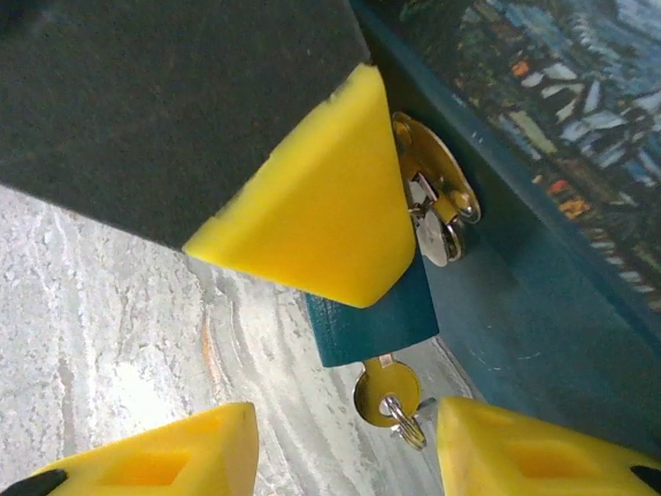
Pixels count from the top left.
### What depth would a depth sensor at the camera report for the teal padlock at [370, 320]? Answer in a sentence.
The teal padlock at [370, 320] has a depth from the camera of 8.4 cm.

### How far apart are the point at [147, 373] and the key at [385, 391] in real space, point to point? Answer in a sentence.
The straight-line distance between the point at [147, 373] and the key at [385, 391] is 10.3 cm.

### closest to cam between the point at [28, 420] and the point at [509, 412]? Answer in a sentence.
In this photo, of the point at [28, 420] and the point at [509, 412], the one closer to the camera is the point at [509, 412].

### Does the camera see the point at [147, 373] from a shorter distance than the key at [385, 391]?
no

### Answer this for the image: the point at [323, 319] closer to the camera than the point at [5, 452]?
yes

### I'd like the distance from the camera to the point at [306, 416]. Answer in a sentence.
The point at [306, 416] sits 14.8 cm from the camera.

